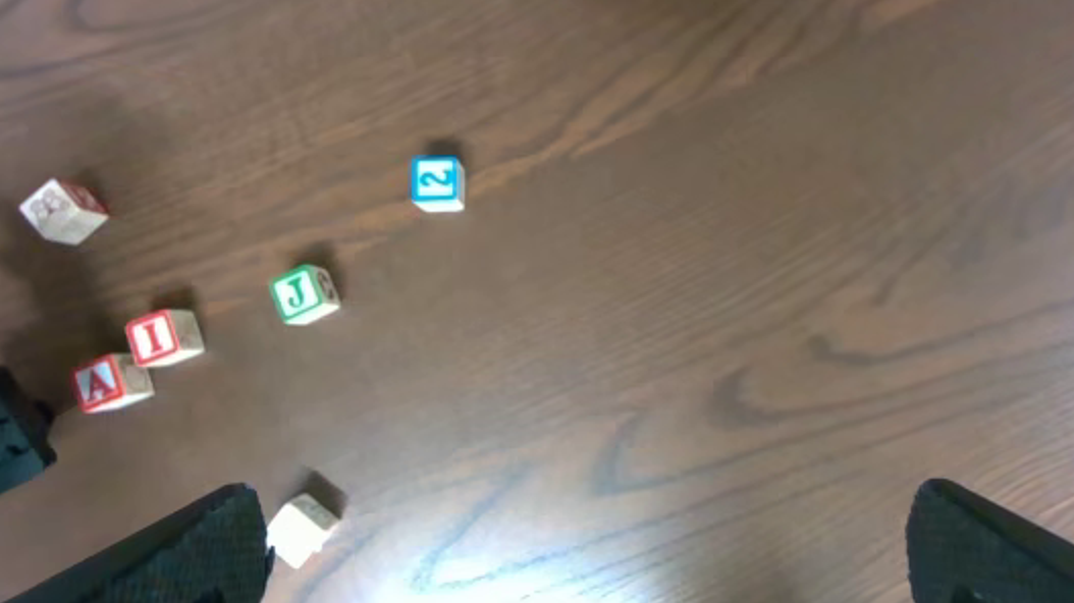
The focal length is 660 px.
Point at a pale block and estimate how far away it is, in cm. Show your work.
Position in the image: (115, 384)
Edges: (103, 356), (119, 407)
Size in the image = sqrt((119 - 103)^2 + (407 - 356)^2) = 53 px
Actual size ≈ 3.5 cm
Depth = focal length * actual size / size in the image = 660 * 3.5 / 53 = 43.6 cm
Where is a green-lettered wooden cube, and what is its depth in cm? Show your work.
Position in the image: (304, 292)
Edges: (277, 308), (331, 281)
Size in the image = sqrt((331 - 277)^2 + (308 - 281)^2) = 60 px
Actual size ≈ 3.8 cm
Depth = focal length * actual size / size in the image = 660 * 3.8 / 60 = 41.8 cm
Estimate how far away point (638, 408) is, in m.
0.449
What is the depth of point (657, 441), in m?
0.447
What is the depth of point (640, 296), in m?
0.455
